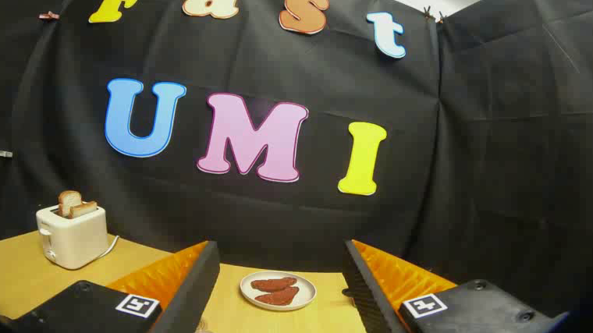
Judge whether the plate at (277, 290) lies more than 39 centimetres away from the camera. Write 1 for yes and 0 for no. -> 1
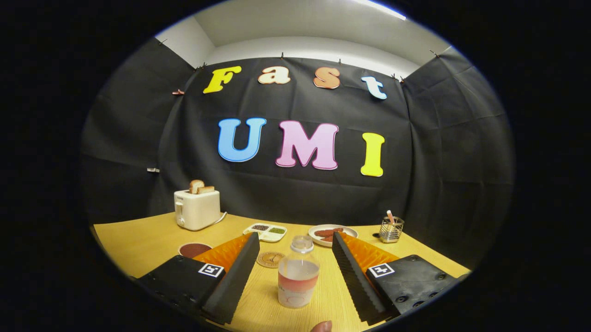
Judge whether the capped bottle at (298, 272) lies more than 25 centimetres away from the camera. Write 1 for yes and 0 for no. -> 0
